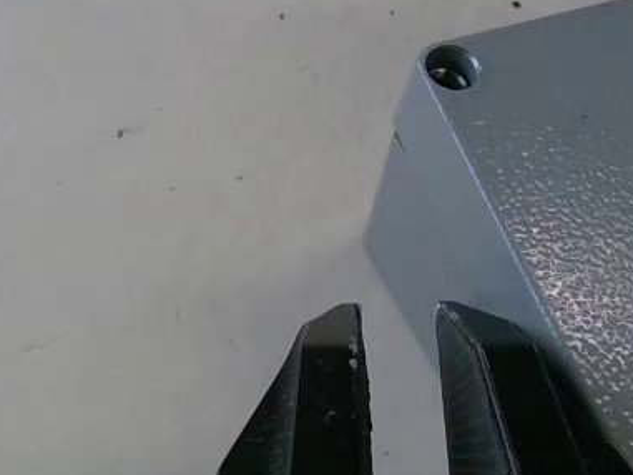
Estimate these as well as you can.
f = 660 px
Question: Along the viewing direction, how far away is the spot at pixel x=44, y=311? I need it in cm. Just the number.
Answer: 12.0

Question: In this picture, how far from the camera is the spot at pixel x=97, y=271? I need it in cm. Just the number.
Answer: 12.4

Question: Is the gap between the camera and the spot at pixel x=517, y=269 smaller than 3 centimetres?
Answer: No.

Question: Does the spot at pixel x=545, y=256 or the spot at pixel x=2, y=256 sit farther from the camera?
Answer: spot at pixel x=2, y=256

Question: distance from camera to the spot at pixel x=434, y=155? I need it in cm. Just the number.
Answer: 9.2

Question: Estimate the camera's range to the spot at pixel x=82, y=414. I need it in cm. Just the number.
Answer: 11.4

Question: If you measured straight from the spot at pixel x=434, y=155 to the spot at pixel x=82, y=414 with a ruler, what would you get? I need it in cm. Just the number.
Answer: 7.5

